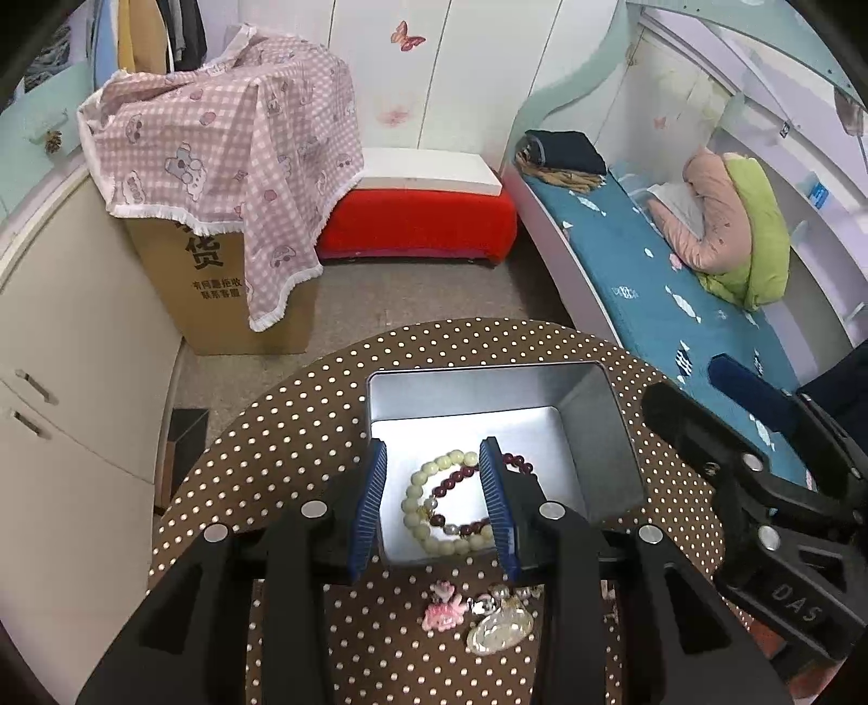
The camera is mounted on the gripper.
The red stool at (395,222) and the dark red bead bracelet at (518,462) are 1094 millimeters apart.
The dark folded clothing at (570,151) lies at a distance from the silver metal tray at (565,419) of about 1262 millimeters.
